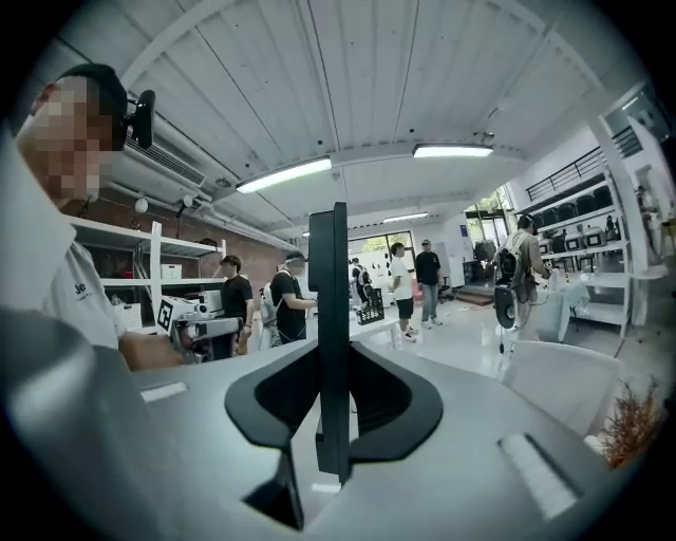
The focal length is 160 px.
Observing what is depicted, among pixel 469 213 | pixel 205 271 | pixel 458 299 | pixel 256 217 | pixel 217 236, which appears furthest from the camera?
pixel 469 213

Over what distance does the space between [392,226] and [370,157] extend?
3.467 m

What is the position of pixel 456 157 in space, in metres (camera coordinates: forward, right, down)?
(2.026, 2.006, -1.816)

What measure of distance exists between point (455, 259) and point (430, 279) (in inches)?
117.86

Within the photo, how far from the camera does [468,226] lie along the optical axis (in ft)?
15.591

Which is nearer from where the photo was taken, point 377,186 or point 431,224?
point 377,186

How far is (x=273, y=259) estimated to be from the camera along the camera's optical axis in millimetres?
4686

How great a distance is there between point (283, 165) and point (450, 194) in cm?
400.2

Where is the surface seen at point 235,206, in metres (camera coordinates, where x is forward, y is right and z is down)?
(2.767, -2.075, -1.172)

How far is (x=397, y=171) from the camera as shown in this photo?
2478 mm

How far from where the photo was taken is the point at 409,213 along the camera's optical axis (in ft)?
13.632

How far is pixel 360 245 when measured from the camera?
198.03 inches

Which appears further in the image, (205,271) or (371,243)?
(371,243)

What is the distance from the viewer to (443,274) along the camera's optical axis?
15.577 feet

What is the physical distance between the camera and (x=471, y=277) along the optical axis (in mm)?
4594

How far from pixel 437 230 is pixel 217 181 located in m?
5.880

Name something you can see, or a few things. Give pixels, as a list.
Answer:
- handset [329, 318]

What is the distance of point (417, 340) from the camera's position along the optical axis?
2.351 metres
